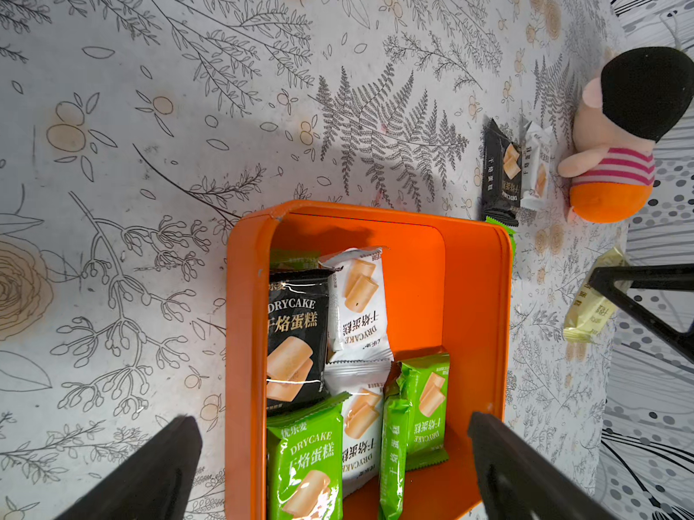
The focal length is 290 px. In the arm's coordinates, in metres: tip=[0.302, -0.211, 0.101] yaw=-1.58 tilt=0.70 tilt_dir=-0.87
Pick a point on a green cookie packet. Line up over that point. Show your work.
Green cookie packet: pixel (397, 407)
Where the gripper would land: (263, 366)
Gap right in the picture ≈ 0.085 m
Gap up in the picture ≈ -0.040 m
Picture right, in the arm's axes = (cos(yaw), sin(yaw)) = (cos(-1.58), sin(-1.58)) = (-0.009, -1.000)
Picture up, in the arm's axes = (-sin(yaw), cos(yaw)) = (1.000, -0.009)
Move = gap right × picture right + gap up × picture up = 0.085 × (-0.009, -1.000) + (-0.040) × (1.000, -0.009) = (-0.041, -0.085) m
New position = tip + move = (0.302, -0.211) + (-0.041, -0.085) = (0.261, -0.296) m
Length of the move = √((-0.041)² + (-0.085)²) = 0.094 m
Lined up to begin with (within 0.02 m)? 0.094 ≥ 0.02, so no
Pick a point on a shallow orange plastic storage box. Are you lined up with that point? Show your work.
Shallow orange plastic storage box: pixel (446, 257)
Where the gripper would land: (263, 366)
Gap right in the picture ≈ 0.178 m
Gap up in the picture ≈ 0.048 m
Picture right, in the arm's axes = (cos(yaw), sin(yaw)) = (cos(-1.58), sin(-1.58)) = (-0.009, -1.000)
Picture up, in the arm's axes = (-sin(yaw), cos(yaw)) = (1.000, -0.009)
Move = gap right × picture right + gap up × picture up = 0.178 × (-0.009, -1.000) + 0.048 × (1.000, -0.009) = (0.046, -0.178) m
New position = tip + move = (0.302, -0.211) + (0.046, -0.178) = (0.348, -0.389) m
Length of the move = √(0.046² + (-0.178)²) = 0.184 m
Lined up (within 0.02 m)? 0.184 ≥ 0.02, so no
